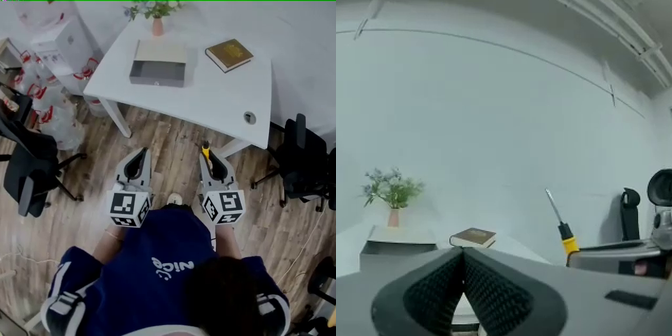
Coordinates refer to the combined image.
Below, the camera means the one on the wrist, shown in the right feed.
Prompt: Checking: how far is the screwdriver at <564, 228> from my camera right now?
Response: 20.1 centimeters.

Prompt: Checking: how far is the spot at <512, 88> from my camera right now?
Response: 115.1 centimeters.

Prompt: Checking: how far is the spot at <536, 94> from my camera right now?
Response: 123.7 centimeters.

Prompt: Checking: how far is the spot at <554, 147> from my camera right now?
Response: 124.5 centimeters.

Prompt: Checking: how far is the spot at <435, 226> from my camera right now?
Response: 84.7 centimeters.

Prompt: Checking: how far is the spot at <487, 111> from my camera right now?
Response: 104.8 centimeters.

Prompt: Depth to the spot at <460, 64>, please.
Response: 100.7 centimeters.

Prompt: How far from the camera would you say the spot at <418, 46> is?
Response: 89.0 centimeters.

